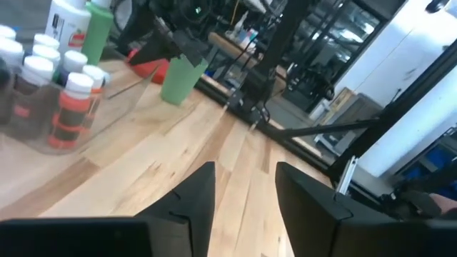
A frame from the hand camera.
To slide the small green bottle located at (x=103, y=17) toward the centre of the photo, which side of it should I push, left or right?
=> left
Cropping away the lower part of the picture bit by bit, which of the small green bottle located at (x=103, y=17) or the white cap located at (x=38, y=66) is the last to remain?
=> the small green bottle
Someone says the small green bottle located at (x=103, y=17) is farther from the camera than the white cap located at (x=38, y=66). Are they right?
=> yes
